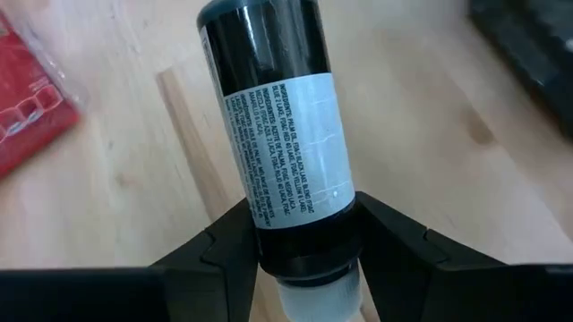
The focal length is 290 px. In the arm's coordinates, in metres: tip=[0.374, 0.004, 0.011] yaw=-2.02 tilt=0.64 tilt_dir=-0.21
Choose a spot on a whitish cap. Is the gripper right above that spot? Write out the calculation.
Whitish cap: pixel (308, 300)
Spot straight below the gripper: (313, 208)
Offset right in the image ~ 0.000 m
Offset up in the image ~ -0.029 m
Image right, in the arm's axes = (cos(yaw), sin(yaw)) = (cos(-2.02), sin(-2.02)) = (-0.434, -0.901)
Image up, in the arm's axes = (-sin(yaw), cos(yaw)) = (0.901, -0.434)
Move = offset right * image right + offset up * image up = 0.000 * (-0.434, -0.901) + (-0.029) * (0.901, -0.434) = (-0.026, 0.013) m
New position = tip + move = (0.374, 0.004) + (-0.026, 0.013) = (0.348, 0.017) m
Distance to move = sqrt((-0.026)**2 + 0.013**2) = 0.029 m
Lined up (within 0.02 m)? 0.029 >= 0.02, so no
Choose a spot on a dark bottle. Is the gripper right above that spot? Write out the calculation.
Dark bottle: pixel (278, 116)
Spot straight below the gripper: (313, 208)
Offset right in the image ~ -0.005 m
Offset up in the image ~ 0.019 m
Image right, in the arm's axes = (cos(yaw), sin(yaw)) = (cos(-2.02), sin(-2.02)) = (-0.434, -0.901)
Image up, in the arm's axes = (-sin(yaw), cos(yaw)) = (0.901, -0.434)
Move = offset right * image right + offset up * image up = -0.005 * (-0.434, -0.901) + 0.019 * (0.901, -0.434) = (0.019, -0.004) m
New position = tip + move = (0.374, 0.004) + (0.019, -0.004) = (0.393, 0.000) m
Distance to move = sqrt(0.019**2 + (-0.004)**2) = 0.019 m
Lined up (within 0.02 m)? 0.019 < 0.02, so yes
